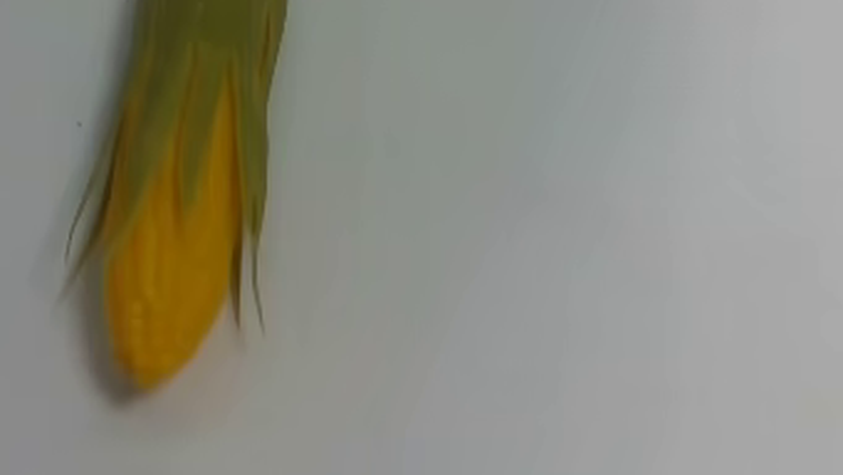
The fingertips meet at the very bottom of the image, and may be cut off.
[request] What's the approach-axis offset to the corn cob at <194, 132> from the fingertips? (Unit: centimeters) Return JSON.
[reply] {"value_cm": 30.7}
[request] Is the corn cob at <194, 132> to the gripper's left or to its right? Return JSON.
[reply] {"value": "left"}
